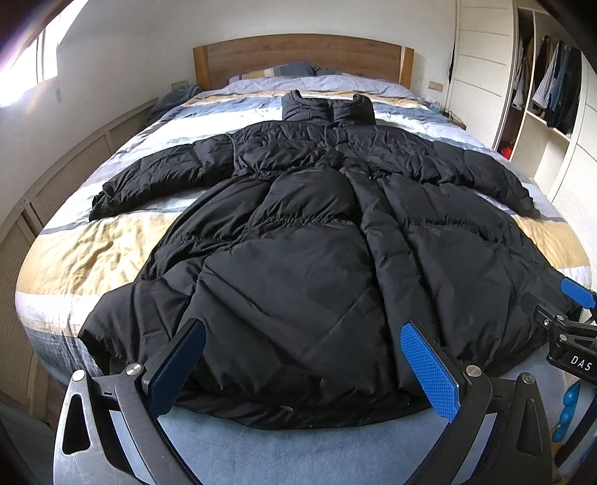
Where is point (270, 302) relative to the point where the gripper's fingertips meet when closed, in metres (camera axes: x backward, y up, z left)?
(-0.037, -0.001, 0.024)

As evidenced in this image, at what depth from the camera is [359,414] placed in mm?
140

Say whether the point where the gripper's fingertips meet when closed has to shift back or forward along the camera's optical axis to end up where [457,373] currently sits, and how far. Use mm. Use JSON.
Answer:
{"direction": "back", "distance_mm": 70}

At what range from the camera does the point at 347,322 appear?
15.2cm

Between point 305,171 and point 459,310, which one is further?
point 305,171

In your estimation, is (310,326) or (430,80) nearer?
(310,326)

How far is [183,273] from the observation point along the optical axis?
7.79 inches

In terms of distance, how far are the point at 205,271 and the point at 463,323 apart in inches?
9.14

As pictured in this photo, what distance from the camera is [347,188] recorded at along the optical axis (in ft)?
0.899

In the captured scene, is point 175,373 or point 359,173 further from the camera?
point 359,173

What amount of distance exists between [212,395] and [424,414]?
18.1cm

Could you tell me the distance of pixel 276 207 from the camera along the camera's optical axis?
0.252m

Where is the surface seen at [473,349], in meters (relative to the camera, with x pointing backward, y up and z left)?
(-0.138, -0.078, -0.139)

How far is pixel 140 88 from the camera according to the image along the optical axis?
115.0 cm

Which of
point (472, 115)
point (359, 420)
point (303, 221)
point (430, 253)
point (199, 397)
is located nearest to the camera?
point (199, 397)

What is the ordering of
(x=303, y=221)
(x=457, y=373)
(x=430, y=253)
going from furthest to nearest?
1. (x=303, y=221)
2. (x=430, y=253)
3. (x=457, y=373)

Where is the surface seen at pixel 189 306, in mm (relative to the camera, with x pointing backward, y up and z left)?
(-156, -40, 86)

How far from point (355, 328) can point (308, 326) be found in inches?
1.29

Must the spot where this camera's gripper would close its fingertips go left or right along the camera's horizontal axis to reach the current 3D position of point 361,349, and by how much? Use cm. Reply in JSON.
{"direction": "right", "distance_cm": 3.9}

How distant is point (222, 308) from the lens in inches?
6.23

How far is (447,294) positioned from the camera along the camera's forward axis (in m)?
0.168

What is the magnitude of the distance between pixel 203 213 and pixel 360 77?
1.971 m

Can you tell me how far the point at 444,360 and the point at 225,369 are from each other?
0.118 metres

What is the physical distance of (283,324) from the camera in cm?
15.4

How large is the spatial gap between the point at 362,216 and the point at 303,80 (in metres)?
1.580

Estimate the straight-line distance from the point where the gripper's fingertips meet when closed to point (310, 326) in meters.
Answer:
0.026

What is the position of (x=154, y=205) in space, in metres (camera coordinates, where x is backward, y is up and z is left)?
(-0.365, 0.092, 0.281)
